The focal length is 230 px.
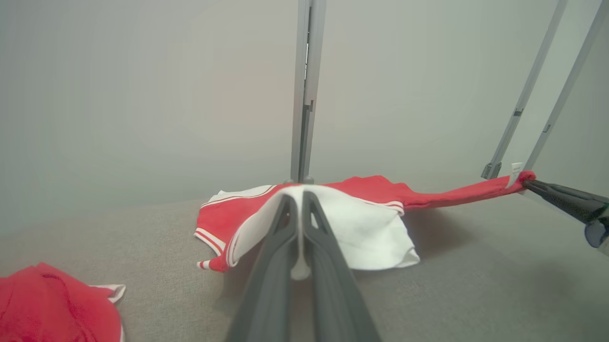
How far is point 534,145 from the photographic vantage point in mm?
1003

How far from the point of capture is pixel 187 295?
24.6 cm

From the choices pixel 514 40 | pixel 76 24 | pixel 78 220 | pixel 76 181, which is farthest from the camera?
pixel 514 40

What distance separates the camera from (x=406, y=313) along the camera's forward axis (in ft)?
0.830

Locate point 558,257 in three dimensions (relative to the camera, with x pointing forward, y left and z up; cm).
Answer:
(37.0, -42.8, -12.8)

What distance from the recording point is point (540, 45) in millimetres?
903

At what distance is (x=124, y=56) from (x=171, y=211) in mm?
398

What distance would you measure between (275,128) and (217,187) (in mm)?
252

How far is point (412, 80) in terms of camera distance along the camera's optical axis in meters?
0.788

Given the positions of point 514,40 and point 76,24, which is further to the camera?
point 514,40

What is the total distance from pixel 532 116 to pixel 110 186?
63.42 inches

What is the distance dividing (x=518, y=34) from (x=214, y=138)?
1185mm

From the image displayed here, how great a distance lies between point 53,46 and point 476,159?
1.490 metres

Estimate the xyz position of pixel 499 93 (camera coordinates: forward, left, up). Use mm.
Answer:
(944, -818, 371)

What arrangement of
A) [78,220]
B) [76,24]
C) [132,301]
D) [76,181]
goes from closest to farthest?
[132,301] → [78,220] → [76,24] → [76,181]

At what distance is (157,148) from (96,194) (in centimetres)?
20.4

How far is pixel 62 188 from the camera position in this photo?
0.568 metres

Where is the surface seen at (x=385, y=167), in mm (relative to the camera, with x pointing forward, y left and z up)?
(916, -316, 55)

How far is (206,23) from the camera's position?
532 millimetres

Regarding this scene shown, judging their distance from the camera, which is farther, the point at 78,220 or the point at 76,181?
the point at 76,181

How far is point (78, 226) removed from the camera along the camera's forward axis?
1.085 ft

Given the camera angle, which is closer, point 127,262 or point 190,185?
point 127,262

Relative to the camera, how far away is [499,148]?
1090 millimetres
